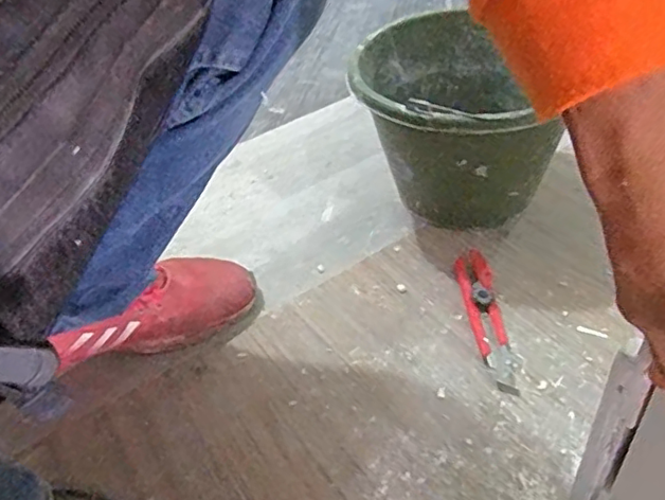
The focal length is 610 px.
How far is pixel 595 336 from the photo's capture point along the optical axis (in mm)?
557

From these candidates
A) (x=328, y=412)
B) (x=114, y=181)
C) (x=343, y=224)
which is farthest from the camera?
(x=343, y=224)

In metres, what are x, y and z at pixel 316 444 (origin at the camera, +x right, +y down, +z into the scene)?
(-0.014, 0.162, 0.511)

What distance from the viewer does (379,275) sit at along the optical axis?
0.645m

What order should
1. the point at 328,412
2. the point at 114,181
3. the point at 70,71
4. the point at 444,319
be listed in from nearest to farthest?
the point at 70,71
the point at 114,181
the point at 328,412
the point at 444,319

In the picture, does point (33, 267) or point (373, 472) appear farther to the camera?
point (373, 472)

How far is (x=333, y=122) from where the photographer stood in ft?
2.874

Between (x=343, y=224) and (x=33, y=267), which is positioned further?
(x=343, y=224)

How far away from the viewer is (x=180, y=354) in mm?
593

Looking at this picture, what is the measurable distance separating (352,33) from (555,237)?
582 mm

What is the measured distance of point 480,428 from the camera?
504 mm

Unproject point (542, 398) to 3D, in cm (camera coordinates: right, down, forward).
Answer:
(17.6, 12.5, 51.5)

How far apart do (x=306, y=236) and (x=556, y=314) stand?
0.925ft

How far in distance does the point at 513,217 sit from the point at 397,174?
136 mm

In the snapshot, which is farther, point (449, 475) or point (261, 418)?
point (261, 418)

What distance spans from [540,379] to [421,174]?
0.235 m

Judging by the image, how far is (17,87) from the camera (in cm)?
19.0

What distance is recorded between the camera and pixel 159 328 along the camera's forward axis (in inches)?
22.67

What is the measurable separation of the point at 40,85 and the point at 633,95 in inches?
7.51

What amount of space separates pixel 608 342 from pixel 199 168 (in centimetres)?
38.7

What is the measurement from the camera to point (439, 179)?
638mm

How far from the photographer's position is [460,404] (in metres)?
0.522

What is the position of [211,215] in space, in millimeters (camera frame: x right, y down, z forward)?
(-148, -42, 748)
